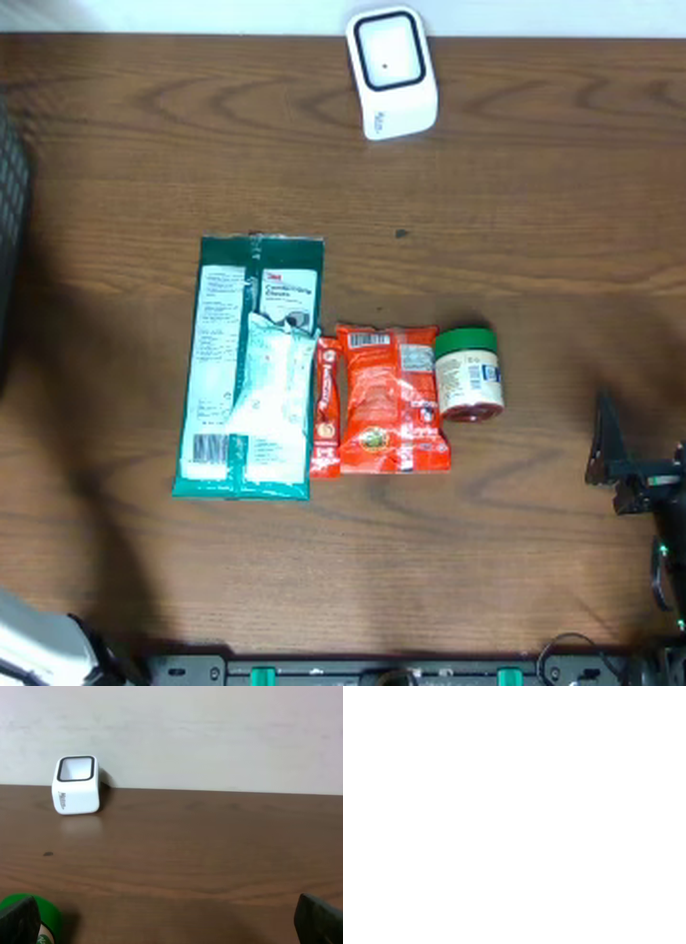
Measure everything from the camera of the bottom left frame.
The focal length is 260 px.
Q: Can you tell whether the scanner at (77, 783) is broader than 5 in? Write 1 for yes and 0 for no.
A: 0
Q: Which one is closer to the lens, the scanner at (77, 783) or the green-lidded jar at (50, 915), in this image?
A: the green-lidded jar
